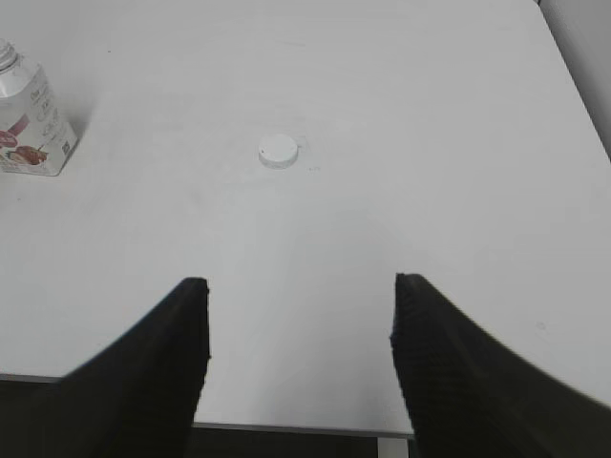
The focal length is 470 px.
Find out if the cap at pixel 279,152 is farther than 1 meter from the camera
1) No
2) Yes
1) No
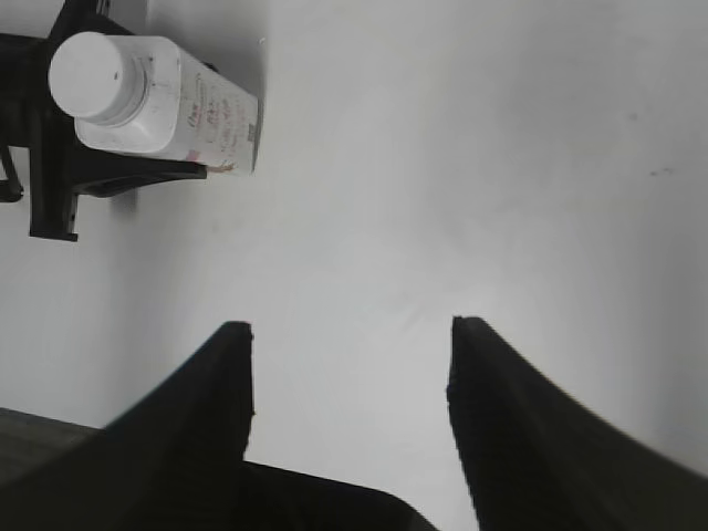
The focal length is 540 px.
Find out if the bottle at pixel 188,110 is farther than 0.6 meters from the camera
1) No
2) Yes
1) No
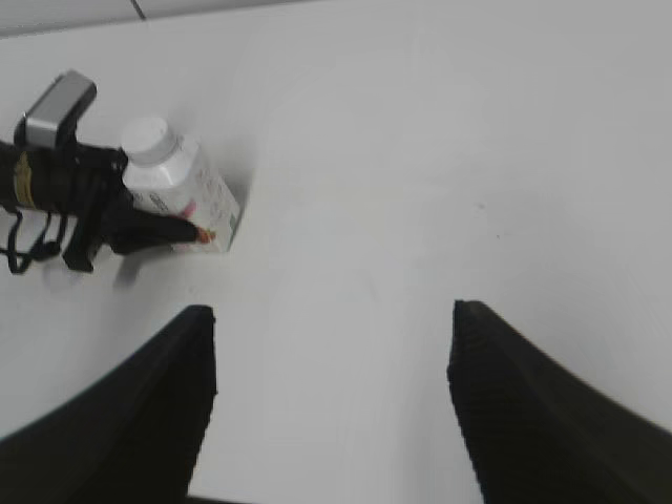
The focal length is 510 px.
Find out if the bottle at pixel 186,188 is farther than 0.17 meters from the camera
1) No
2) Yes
2) Yes
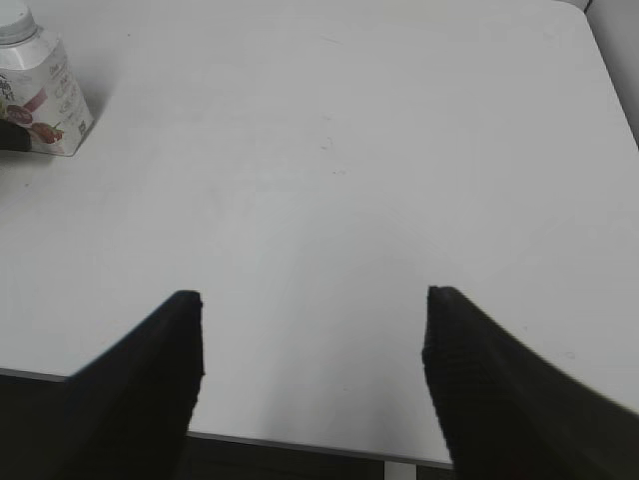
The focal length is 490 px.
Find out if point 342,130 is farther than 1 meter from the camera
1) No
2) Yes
1) No
